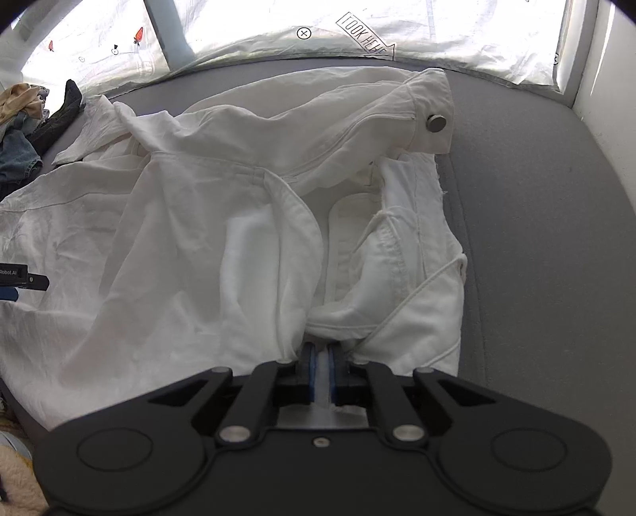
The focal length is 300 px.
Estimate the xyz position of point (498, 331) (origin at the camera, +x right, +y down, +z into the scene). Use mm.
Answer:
(122, 39, 178)

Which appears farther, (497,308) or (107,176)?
(107,176)

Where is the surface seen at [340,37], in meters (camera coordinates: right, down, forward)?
(0.031, -0.453, 0.425)

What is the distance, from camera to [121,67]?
1.784 feet

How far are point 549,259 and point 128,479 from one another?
0.931 ft

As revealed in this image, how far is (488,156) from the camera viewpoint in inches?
10.55

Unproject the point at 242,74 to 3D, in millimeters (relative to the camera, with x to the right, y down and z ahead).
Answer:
(-157, -389, 457)

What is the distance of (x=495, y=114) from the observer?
1.025ft

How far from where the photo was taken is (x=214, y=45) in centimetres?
47.8

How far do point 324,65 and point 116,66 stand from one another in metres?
0.68

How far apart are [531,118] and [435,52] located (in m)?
0.21

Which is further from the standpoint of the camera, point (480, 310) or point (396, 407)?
point (480, 310)

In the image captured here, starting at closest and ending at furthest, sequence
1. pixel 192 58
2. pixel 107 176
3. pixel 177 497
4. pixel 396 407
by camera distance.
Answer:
pixel 177 497 → pixel 396 407 → pixel 107 176 → pixel 192 58

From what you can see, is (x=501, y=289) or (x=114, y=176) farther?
(x=114, y=176)

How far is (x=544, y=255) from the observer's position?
0.20 meters

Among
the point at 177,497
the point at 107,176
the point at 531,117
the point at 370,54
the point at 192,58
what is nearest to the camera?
the point at 177,497

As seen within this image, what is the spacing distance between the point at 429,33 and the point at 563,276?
461 mm

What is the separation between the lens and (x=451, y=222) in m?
0.23

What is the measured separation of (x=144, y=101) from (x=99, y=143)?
225 millimetres

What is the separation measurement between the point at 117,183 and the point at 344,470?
0.36 meters

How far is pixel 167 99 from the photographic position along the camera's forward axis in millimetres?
461

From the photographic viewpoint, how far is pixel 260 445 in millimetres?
52

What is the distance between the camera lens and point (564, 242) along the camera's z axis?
0.20 metres
